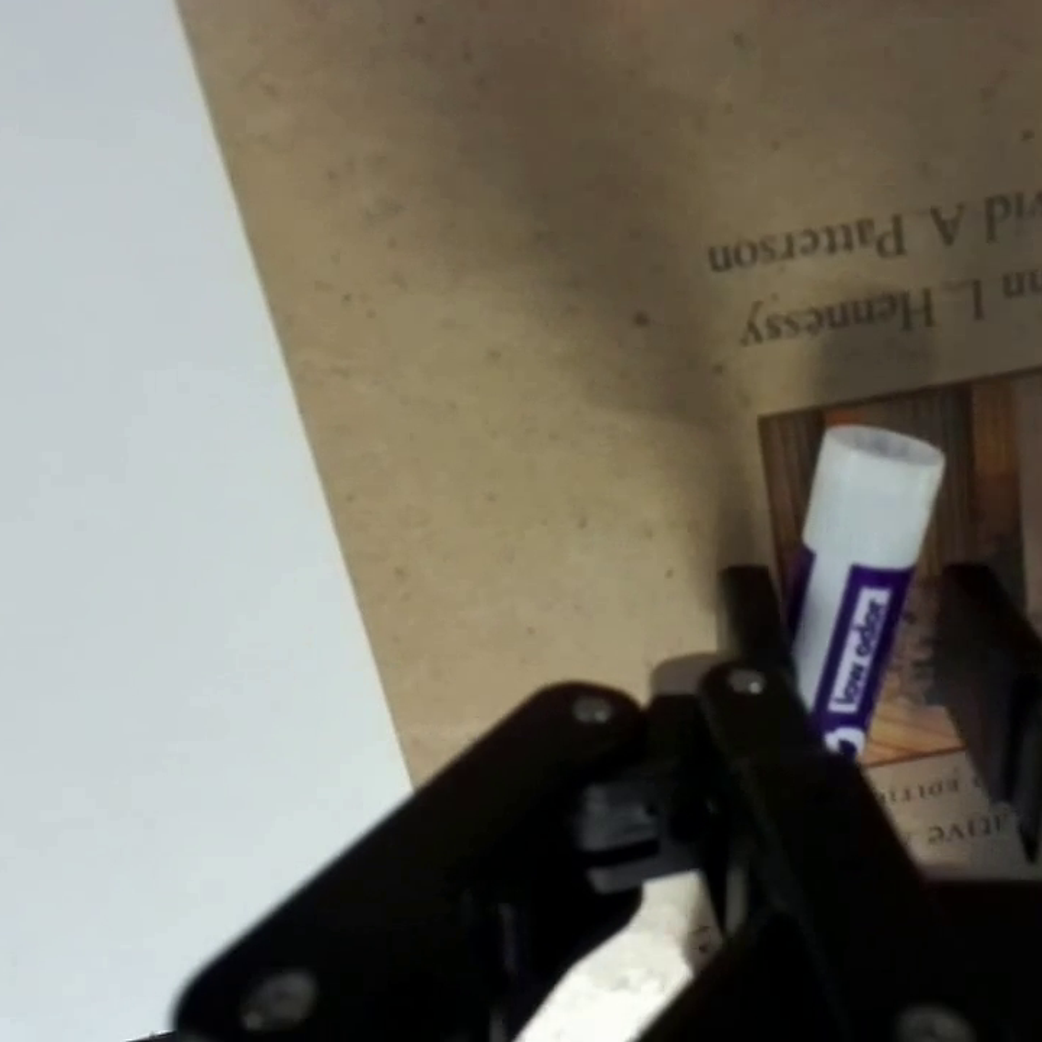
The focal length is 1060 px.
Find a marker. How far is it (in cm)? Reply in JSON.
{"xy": [879, 465], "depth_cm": 15.2}
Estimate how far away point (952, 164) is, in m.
0.154
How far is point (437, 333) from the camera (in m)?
0.156
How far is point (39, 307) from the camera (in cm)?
24.2
